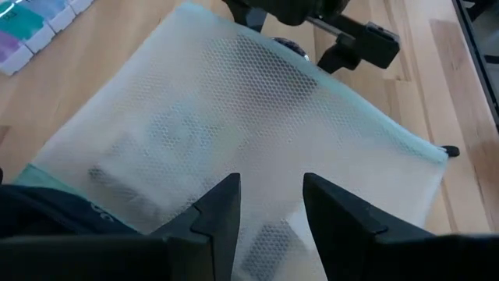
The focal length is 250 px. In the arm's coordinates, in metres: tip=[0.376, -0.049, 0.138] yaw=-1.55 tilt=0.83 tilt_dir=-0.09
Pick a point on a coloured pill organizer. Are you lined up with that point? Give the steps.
Coloured pill organizer: at (33, 19)
Where the gripper would land if lowered vertically: (246, 230)
Offset right in the picture: about -0.224 m
Offset up in the picture: about 0.199 m
Picture right, in the arm's axes = (cos(yaw), sin(yaw)) = (cos(-1.55), sin(-1.55)) = (0.021, -1.000)
Picture up, in the arm's axes = (-sin(yaw), cos(yaw)) = (1.000, 0.021)
Move = offset right * picture right + offset up * picture up = -0.224 * (0.021, -1.000) + 0.199 * (1.000, 0.021) = (0.194, 0.228) m
Goal = tip + move = (0.376, -0.049) + (0.194, 0.228) = (0.570, 0.179) m
Distance to move = sqrt(0.194^2 + 0.228^2) = 0.299 m
Lined up (within 0.02 m)? 0.299 >= 0.02, so no
